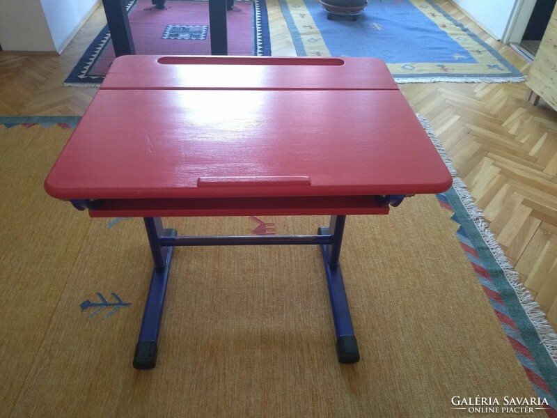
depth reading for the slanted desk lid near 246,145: 1.11 metres
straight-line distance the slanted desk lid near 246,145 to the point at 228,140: 0.04 metres
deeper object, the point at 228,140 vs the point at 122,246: the point at 122,246
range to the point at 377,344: 1.36 metres
